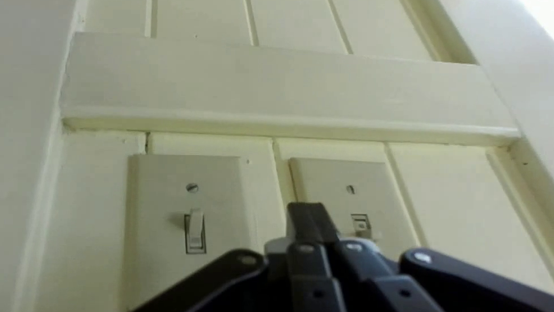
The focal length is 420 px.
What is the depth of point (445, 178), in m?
0.278
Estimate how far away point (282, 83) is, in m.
0.284
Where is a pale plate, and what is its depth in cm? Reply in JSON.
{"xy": [219, 200], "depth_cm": 23.4}
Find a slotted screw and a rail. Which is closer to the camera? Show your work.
Slotted screw: pixel (191, 188), depth ≈ 23.6 cm
Rail: pixel (277, 90), depth ≈ 27.8 cm
Comparison: 23.6 < 27.8
Answer: slotted screw
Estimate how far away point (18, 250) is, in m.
0.185
